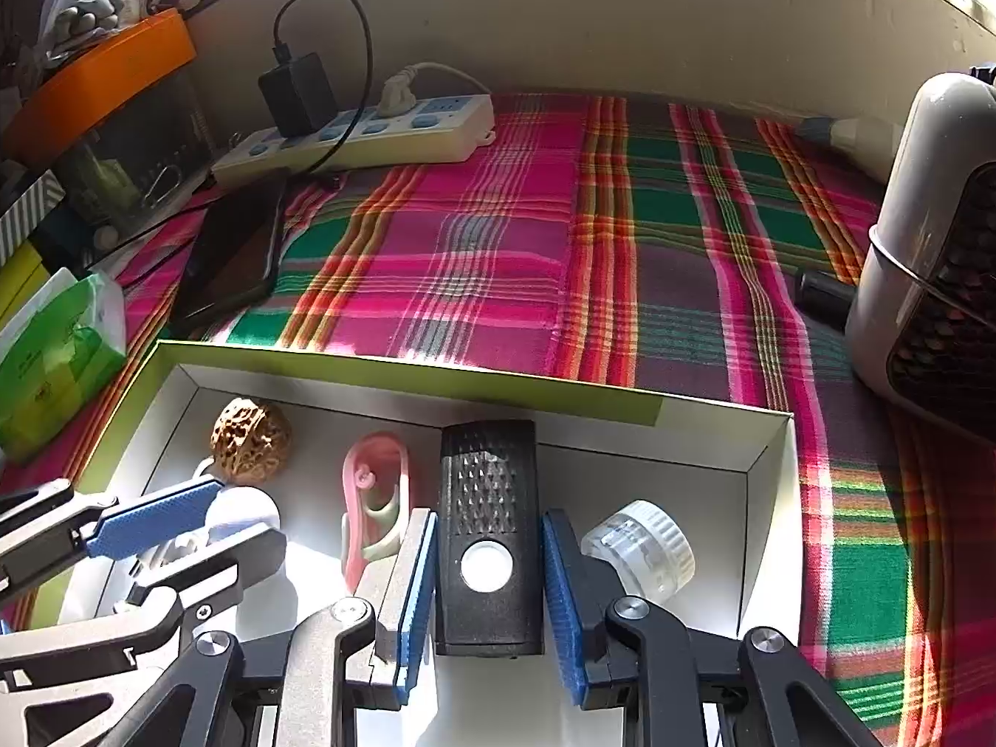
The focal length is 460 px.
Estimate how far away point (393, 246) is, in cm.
22.3
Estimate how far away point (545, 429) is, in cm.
13.7
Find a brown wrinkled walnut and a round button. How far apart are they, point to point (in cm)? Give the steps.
Brown wrinkled walnut: pixel (251, 431), depth ≈ 14.1 cm
Round button: pixel (485, 568), depth ≈ 10.8 cm
Difference in the image plane ≈ 8.6 cm
Depth difference = 14.1 − 10.8 = 3.3 cm
Total distance = √(difference in the image plane² + depth difference²) = √(8.6² + 3.3²) = 9.2 cm
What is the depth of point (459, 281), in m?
0.20
